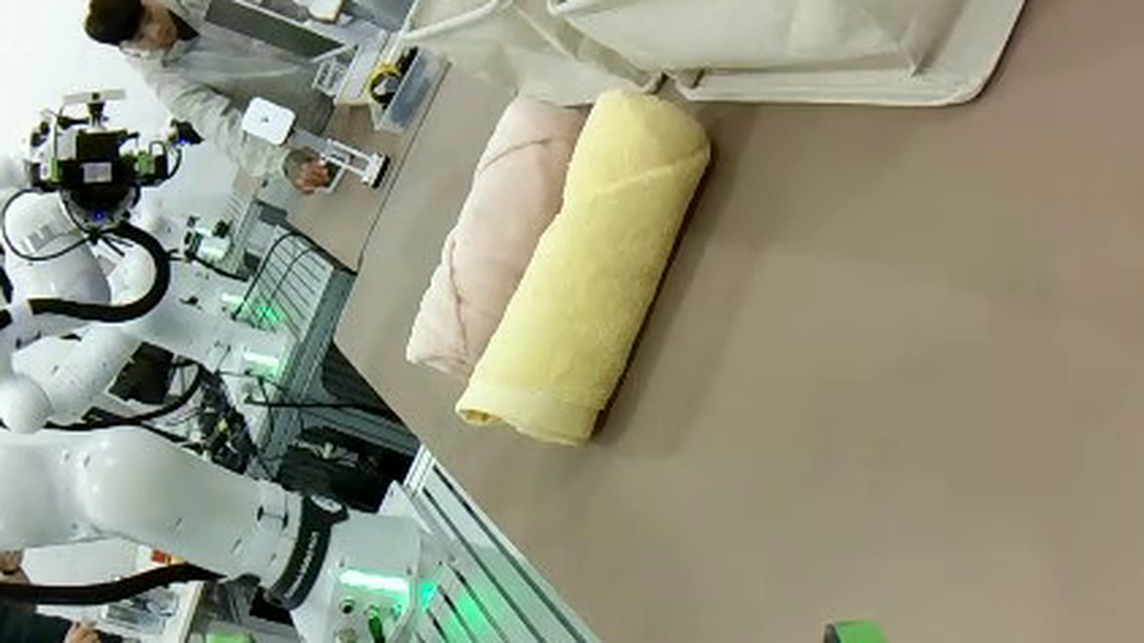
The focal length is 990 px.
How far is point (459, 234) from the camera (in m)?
0.720
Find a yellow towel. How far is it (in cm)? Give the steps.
Pixel: (548, 367)
Endpoints: (521, 430), (669, 104)
Size in the image = √((669 − 521)² + (430 − 104)²) = 358 px
Physical size ≈ 20.9 cm
Depth = focal length × physical size / size in the image = 990 × 20.9 / 358 = 57.8 cm
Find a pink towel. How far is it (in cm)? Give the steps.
Pixel: (519, 177)
Endpoints: (440, 370), (553, 106)
Size in the image = √((553 − 440)² + (370 − 106)²) = 287 px
Physical size ≈ 21.0 cm
Depth = focal length × physical size / size in the image = 990 × 21.0 / 287 = 72.4 cm
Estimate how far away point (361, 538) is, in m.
1.060
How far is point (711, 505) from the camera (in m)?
0.483
